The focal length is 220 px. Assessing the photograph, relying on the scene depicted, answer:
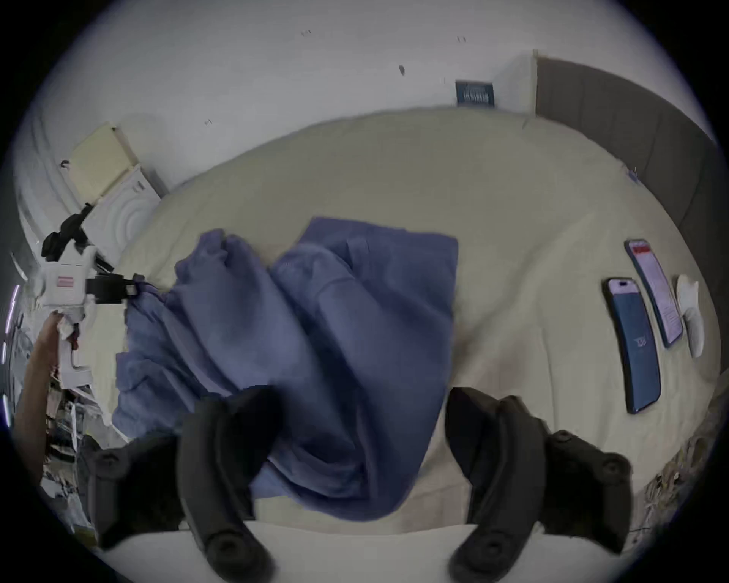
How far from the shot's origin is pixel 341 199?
28.3 centimetres

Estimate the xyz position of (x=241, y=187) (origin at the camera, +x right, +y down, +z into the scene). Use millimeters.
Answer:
(-303, -257, 436)

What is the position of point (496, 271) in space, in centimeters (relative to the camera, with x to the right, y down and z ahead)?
(12.0, -1.9, 17.3)

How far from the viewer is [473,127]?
0.395 m

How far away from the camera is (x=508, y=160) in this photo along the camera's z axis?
27.3 cm

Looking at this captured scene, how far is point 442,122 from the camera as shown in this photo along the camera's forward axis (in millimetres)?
448

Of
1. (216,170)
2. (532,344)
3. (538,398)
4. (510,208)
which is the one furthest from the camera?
(216,170)

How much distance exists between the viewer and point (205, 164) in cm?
88.9

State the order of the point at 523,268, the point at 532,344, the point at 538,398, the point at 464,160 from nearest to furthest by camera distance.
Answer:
the point at 538,398
the point at 532,344
the point at 523,268
the point at 464,160

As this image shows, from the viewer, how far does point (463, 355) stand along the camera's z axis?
0.472 feet

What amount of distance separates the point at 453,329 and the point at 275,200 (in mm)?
338

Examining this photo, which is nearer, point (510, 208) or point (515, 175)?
point (510, 208)

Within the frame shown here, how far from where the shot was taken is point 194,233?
1.178 feet

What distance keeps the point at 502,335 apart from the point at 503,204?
0.561 ft

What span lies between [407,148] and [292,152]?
0.356 metres

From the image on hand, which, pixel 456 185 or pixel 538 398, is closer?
pixel 538 398

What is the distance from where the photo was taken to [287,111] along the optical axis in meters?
0.712

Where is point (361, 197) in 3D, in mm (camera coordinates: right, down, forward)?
(-5, -129, 276)

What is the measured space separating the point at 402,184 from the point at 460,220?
0.108 m

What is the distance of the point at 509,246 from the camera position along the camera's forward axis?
0.602ft

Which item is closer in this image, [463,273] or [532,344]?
[532,344]

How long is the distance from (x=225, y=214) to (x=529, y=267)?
1.641 feet

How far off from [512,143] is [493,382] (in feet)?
1.550
